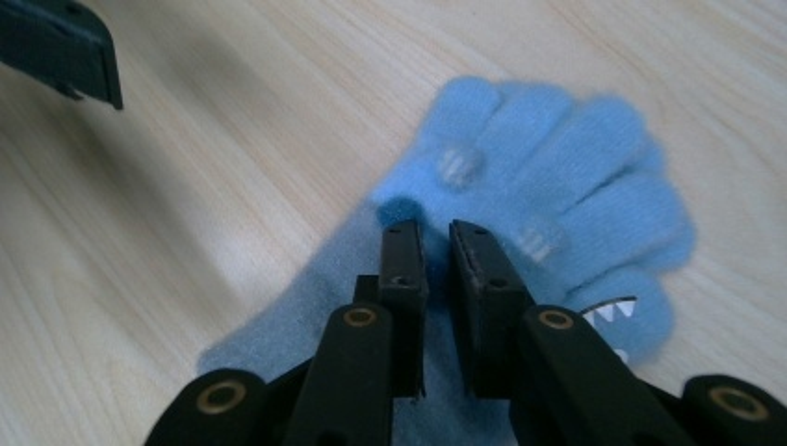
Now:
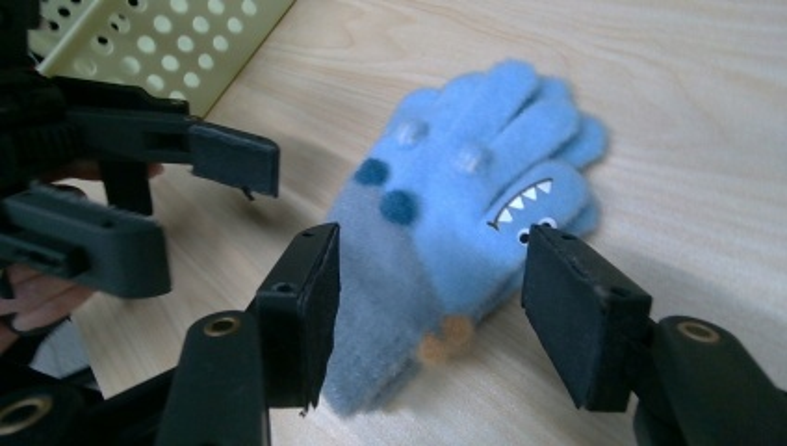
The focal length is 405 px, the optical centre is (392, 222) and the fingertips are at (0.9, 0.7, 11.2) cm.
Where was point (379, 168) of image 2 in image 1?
[412, 211]
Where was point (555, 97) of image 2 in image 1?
[661, 177]
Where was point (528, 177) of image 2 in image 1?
[606, 287]
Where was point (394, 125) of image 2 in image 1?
[436, 139]
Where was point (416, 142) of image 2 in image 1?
[467, 183]
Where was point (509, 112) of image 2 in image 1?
[599, 179]
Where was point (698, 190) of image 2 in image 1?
[770, 342]
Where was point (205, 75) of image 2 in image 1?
out of view
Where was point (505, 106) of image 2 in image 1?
[596, 169]
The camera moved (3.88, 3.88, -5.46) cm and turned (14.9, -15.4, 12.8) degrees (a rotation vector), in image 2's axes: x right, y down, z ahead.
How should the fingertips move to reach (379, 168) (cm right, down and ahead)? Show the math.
Same point in image 1: (412, 211)
Lens distortion: small
Corrected for the turn = (412, 211) rotated by (-14.9, 15.4, -12.8) degrees = (536, 303)
Shift in x = 536 - 379 = 157 px
Pixels from centre = 536 - 392 = 144 px
Depth = (focal length * move right - pixels from centre * move ahead) / shift = (405 * 3.88 - 144 * (-5.46)) / 157 = (1571.4 - (-786.24)) / 157 = 2357.64 / 157 = 15.0 cm
Right of the camera = (x - centre x) * depth / focal length = (379 - 392) * 15.0 / 405 = -0.5 cm
Down from the camera = (y - centre y) * depth / focal length = (168 - 222) * 15.0 / 405 = -2.0 cm
From the fingertips = (right, down, depth) - fingertips = (-0.5, -2.0, 15.0) - (0.9, 0.7, 11.2) = (-1.4, -2.7, 3.8) cm
Would the fingertips close on that exact spot? no
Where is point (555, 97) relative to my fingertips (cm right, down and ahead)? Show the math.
Same point in image 1: (661, 177)
Lens distortion: small
Corrected for the turn = (661, 177) rotated by (-14.9, 15.4, -12.8) degrees = (839, 197)
Shift in x = 839 - 555 = 284 px
Pixels from centre = 839 - 392 = 447 px
Depth = (focal length * move right - pixels from centre * move ahead) / shift = (405 * 3.88 - 447 * (-5.46)) / 284 = (1571.4 - (-2440.62)) / 284 = 4012.02 / 284 = 14.1 cm
Right of the camera = (x - centre x) * depth / focal length = (555 - 392) * 14.1 / 405 = 5.7 cm
Down from the camera = (y - centre y) * depth / focal length = (97 - 222) * 14.1 / 405 = -4.4 cm
From the fingertips = (right, down, depth) - fingertips = (5.7, -4.4, 14.1) - (0.9, 0.7, 11.2) = (4.8, -5.1, 2.9) cm
Would the fingertips close on that exact spot? no
